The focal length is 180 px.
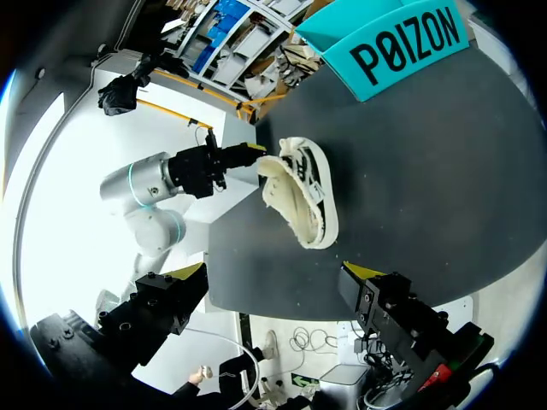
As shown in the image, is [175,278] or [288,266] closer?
[175,278]

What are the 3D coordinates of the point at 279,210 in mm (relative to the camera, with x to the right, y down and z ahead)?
(9, 14, 346)

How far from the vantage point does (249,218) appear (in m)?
0.553

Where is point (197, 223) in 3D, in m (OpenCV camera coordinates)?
(-0.731, 0.192, 1.601)

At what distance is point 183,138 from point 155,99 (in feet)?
2.328

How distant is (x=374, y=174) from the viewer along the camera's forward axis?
0.285 metres

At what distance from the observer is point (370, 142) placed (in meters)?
0.301

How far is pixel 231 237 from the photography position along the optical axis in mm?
616

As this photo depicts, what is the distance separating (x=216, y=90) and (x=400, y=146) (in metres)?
2.506

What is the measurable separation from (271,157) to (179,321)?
0.907 feet

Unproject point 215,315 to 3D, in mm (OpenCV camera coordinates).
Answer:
(-573, 1092, 1438)

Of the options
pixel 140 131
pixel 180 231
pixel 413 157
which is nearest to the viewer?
pixel 413 157

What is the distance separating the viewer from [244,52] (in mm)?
1530

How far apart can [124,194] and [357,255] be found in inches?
17.75

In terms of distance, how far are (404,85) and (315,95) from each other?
267 millimetres

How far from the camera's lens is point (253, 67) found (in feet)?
6.576

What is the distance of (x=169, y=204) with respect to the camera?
147.4cm

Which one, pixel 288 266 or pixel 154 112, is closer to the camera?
pixel 288 266

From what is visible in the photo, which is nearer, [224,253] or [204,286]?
[204,286]

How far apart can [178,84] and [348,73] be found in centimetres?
235.8

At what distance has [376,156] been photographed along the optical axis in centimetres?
28.8

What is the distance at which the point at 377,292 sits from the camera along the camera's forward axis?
0.061 metres

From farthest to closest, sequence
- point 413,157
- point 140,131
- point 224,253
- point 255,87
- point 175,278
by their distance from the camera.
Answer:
point 255,87, point 140,131, point 224,253, point 413,157, point 175,278
